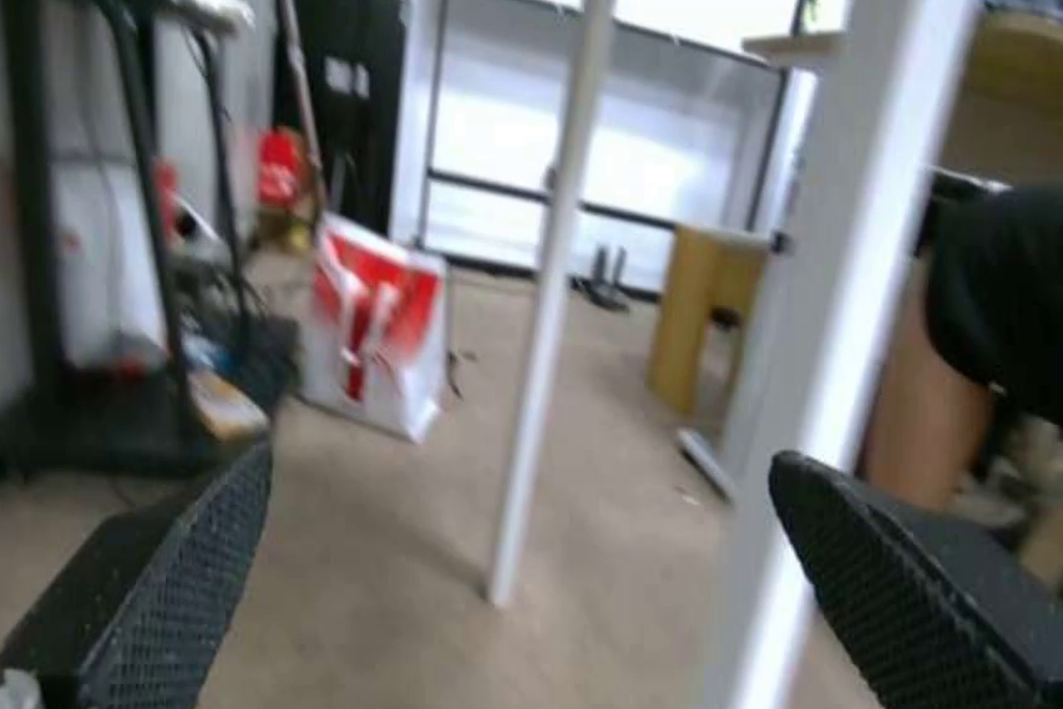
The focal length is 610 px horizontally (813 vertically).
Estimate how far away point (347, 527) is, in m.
1.03
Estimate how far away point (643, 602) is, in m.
1.01
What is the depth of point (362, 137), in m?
2.65
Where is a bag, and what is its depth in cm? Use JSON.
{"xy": [375, 337], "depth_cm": 128.6}
